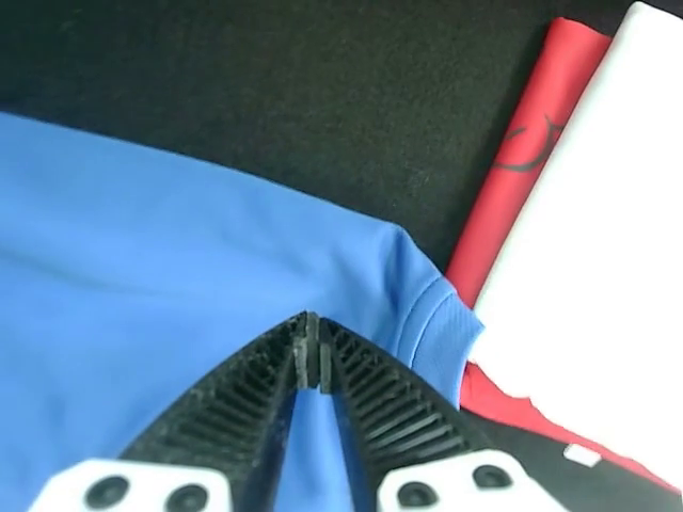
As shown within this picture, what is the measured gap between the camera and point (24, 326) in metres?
0.184

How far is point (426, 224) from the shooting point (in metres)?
0.200

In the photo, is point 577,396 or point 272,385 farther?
point 577,396

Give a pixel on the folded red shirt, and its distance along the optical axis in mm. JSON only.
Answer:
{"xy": [524, 160], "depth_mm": 191}

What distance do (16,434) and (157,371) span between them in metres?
0.060

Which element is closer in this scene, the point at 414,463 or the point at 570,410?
the point at 414,463

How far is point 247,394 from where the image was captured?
9.8cm

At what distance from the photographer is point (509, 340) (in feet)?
0.594

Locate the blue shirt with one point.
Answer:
(160, 245)

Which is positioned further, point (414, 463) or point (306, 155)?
point (306, 155)

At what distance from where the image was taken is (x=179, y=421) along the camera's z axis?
0.292 ft

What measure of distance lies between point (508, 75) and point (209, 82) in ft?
0.384

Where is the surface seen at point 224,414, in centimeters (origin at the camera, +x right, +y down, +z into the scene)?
(-2.1, 3.1, 9.2)

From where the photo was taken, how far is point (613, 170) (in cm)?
18.2

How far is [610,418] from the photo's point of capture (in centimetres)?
18.5

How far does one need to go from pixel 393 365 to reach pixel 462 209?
10.8cm

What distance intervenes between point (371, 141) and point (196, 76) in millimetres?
73

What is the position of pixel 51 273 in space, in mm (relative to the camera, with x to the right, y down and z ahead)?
(-107, 9, 183)

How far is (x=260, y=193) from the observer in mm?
187
